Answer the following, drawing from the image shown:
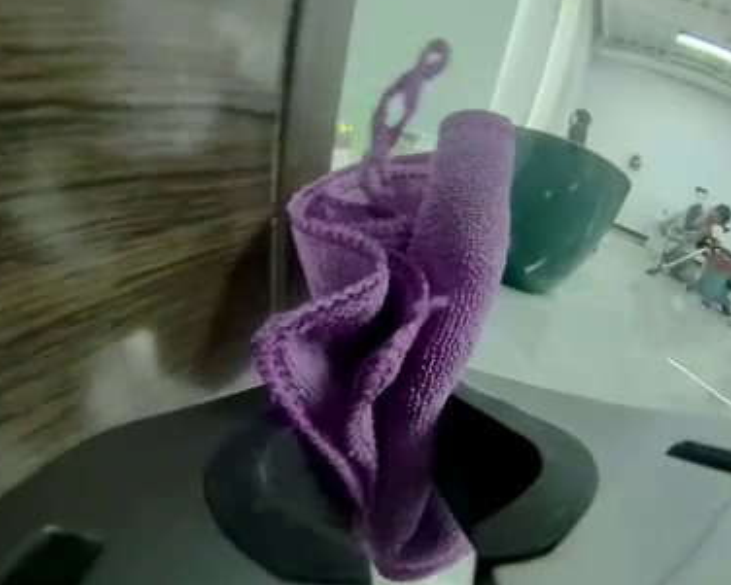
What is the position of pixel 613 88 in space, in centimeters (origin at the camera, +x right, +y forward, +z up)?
(350.6, 263.4, 265.3)

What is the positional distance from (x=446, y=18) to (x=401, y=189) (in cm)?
134.9

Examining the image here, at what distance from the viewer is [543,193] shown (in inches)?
38.56

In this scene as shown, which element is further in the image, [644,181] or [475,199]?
[644,181]

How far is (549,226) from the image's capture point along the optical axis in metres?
1.074

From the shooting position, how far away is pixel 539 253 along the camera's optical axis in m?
1.189

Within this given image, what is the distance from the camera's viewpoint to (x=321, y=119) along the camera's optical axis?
0.081m

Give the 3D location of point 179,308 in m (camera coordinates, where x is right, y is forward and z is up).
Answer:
(-0.054, 0.081, -0.007)

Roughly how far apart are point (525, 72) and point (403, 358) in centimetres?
228.6

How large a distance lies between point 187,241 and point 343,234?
0.043 meters

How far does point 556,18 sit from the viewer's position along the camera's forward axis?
1646mm

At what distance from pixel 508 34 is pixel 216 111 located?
2197mm

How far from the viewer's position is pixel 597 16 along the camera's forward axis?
2.051 m

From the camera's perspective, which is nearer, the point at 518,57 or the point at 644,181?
the point at 518,57

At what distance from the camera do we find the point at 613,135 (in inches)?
113.50

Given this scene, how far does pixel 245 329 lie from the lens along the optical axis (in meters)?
0.109

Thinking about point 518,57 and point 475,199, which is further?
point 518,57
